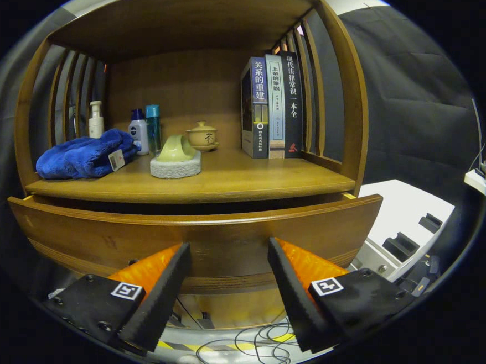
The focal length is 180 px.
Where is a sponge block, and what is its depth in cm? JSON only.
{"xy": [176, 161], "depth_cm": 25.1}
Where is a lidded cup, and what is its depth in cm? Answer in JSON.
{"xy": [202, 135], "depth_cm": 44.2}
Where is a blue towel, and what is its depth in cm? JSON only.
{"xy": [86, 157], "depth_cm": 22.3}
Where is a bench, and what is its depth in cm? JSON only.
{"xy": [222, 179], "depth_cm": 24.0}
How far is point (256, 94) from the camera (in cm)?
32.9
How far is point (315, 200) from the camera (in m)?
0.217
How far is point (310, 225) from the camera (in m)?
0.137
